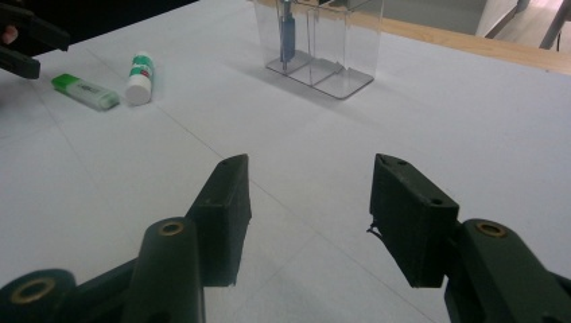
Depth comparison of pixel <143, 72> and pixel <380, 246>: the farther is pixel <143, 72>.
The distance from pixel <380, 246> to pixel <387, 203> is 4.0 inches.
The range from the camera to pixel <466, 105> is 10.7 inches.
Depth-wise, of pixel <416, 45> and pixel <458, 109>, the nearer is pixel <458, 109>.
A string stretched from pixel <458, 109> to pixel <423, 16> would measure 61.2 inches.
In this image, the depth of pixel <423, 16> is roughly 60.1 inches.
